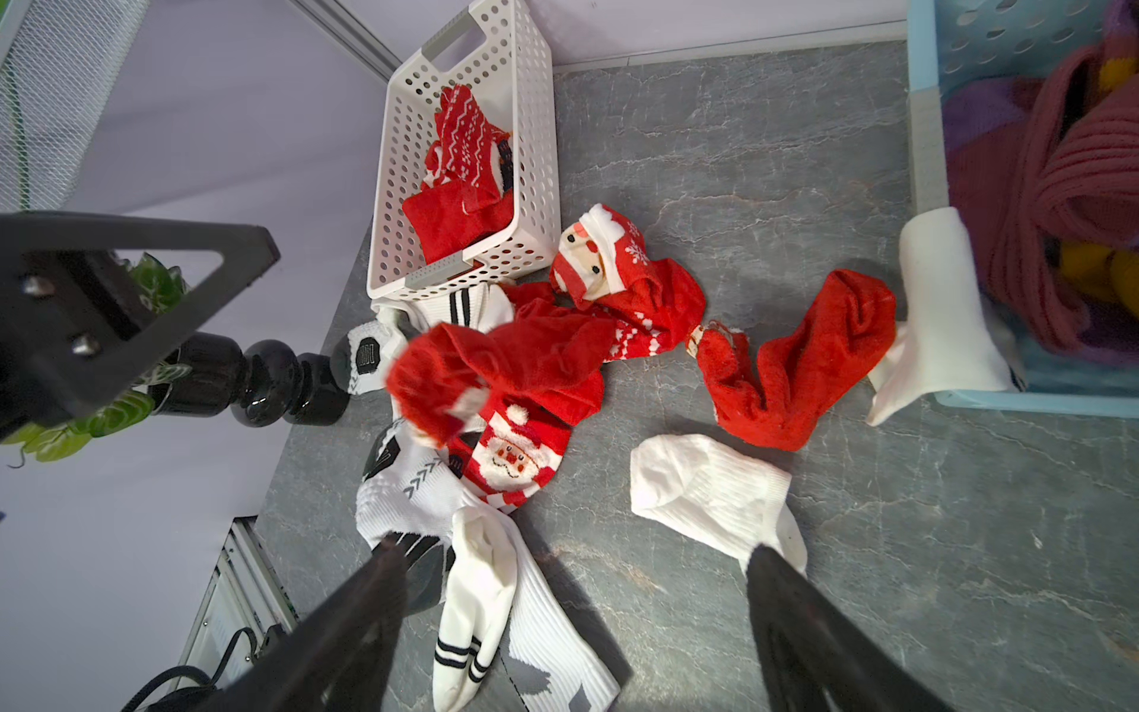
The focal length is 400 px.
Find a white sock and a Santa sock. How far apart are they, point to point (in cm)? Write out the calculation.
White sock: pixel (713, 493), depth: about 26.3 cm
Santa sock: pixel (813, 364), depth: about 22.4 cm
Offset in the image plane: about 9.1 cm
Depth offset = 26.3 - 22.4 = 3.9 cm
Distance = sqrt(offset in the image plane^2 + depth offset^2) = sqrt(9.1^2 + 3.9^2) = 9.9 cm
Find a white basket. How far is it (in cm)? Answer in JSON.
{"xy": [519, 114], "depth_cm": 37.2}
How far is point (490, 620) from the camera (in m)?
0.328
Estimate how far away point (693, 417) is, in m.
0.301
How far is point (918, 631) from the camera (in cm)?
21.4
